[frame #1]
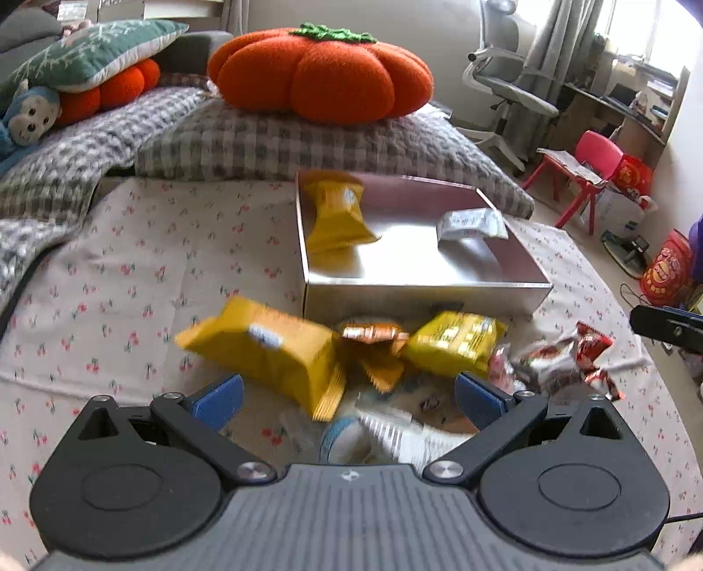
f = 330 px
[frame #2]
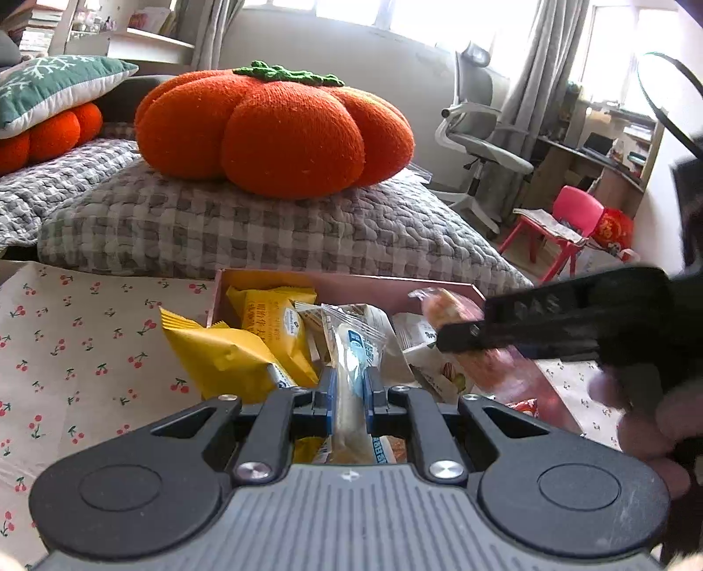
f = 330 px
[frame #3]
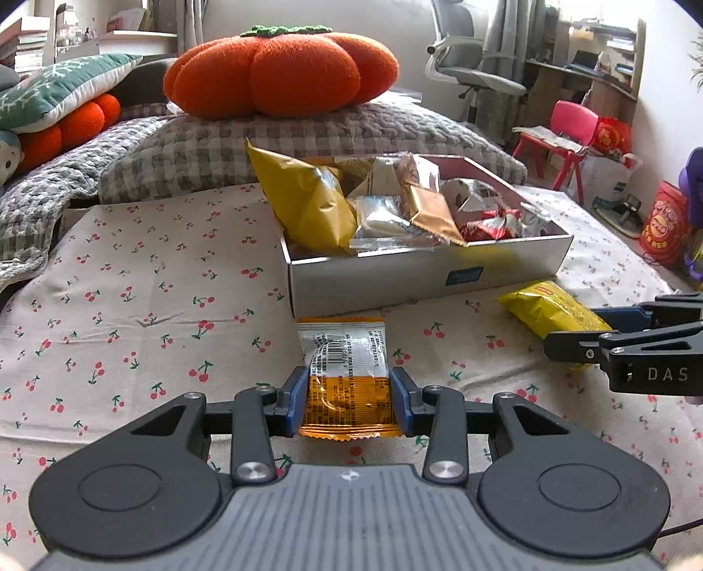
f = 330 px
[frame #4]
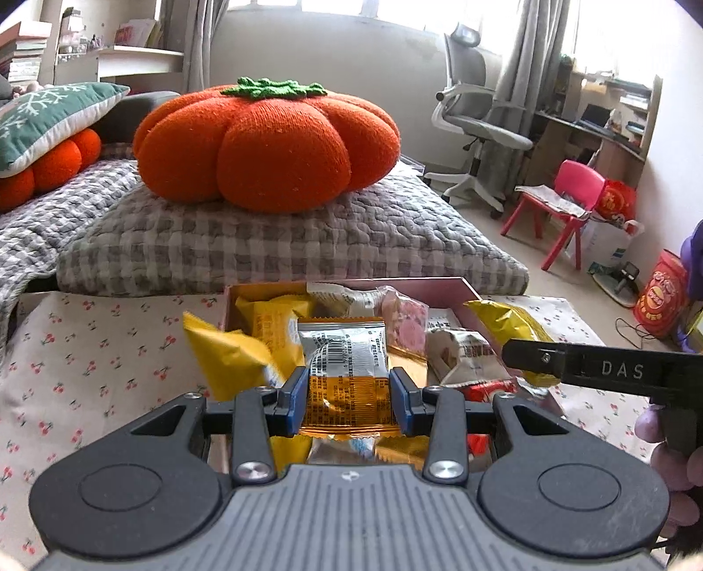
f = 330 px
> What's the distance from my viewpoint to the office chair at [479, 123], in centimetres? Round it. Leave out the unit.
143
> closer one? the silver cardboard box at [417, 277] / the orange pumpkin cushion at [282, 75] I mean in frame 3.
silver cardboard box
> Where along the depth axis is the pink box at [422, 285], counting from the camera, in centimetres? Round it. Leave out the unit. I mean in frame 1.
25
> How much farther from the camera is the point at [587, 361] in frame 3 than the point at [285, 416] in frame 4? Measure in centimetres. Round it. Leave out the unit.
3
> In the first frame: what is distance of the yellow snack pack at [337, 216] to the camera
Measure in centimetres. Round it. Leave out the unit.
31
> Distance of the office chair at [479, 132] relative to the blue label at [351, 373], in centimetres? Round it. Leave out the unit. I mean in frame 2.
205
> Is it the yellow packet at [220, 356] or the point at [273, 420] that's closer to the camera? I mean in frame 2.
point at [273, 420]
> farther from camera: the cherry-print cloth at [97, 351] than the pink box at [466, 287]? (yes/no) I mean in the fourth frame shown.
No
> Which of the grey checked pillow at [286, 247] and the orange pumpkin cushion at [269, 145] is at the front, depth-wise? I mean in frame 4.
orange pumpkin cushion
